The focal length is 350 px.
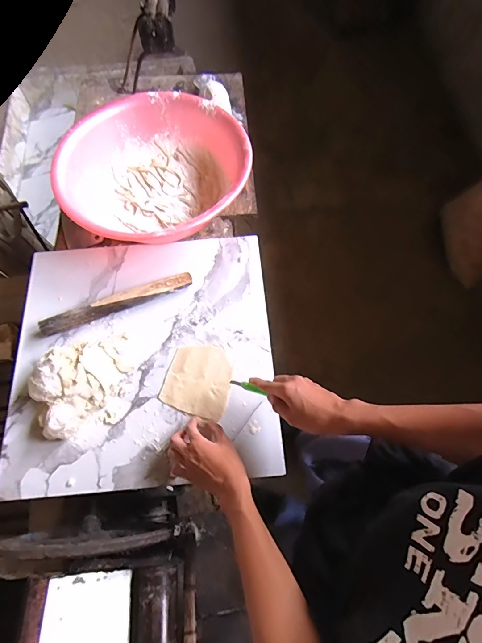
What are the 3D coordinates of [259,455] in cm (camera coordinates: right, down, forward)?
(3.2, 23.1, 60.7)

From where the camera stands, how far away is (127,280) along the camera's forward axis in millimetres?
750

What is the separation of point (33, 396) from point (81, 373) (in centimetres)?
9.1

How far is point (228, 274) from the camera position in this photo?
0.75m

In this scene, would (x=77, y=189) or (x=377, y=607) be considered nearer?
(x=377, y=607)

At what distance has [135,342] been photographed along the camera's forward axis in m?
0.69

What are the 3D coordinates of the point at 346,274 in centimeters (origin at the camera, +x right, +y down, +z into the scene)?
(61.7, -27.3, 205.9)

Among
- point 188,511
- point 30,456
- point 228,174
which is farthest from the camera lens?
point 188,511

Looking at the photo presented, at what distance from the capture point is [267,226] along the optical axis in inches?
77.96

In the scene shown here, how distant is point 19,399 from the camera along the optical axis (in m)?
0.65

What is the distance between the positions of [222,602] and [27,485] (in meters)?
0.44

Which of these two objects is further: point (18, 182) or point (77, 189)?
point (18, 182)

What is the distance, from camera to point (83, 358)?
626 mm

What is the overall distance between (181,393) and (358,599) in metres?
0.41

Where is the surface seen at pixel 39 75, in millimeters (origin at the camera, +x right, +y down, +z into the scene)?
(-1167, -1426, 2044)

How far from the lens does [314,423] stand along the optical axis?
1.609ft

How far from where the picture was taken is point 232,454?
54.4 centimetres

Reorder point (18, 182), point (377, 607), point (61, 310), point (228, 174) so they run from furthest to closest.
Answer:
point (18, 182) → point (228, 174) → point (61, 310) → point (377, 607)

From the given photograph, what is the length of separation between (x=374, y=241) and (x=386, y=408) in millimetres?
1636

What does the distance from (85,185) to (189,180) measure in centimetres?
23.5

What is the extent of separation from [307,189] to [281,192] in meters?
0.14

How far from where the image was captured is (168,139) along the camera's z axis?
87.8 cm

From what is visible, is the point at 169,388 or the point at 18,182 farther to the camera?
the point at 18,182
